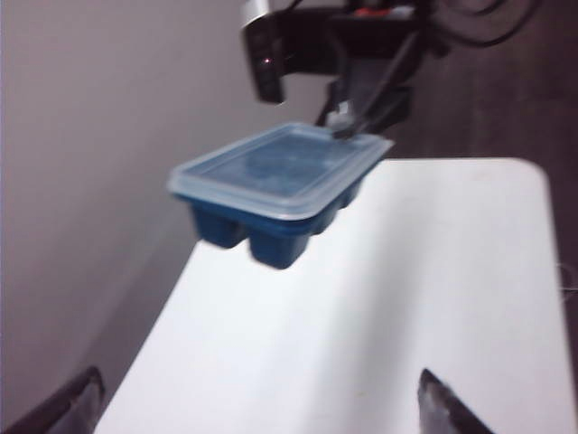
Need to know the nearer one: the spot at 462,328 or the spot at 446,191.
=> the spot at 462,328
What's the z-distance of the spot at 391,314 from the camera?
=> 43.7 cm
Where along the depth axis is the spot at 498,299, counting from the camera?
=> 42.1 cm
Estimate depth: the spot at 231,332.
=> 46.9 cm
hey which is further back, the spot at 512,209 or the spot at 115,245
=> the spot at 115,245
